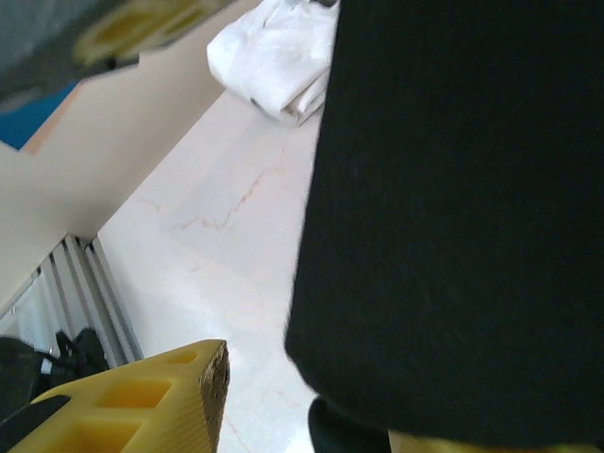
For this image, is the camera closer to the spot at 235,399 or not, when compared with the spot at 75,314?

yes

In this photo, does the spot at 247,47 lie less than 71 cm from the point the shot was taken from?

yes

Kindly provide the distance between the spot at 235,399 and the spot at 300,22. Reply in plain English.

That's roughly 42 cm.

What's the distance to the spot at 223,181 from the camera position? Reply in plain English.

Maybe 45 cm.

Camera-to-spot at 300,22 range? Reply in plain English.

Roughly 44 cm.

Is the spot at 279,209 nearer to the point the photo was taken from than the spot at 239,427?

no

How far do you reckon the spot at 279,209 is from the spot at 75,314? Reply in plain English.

roughly 32 cm

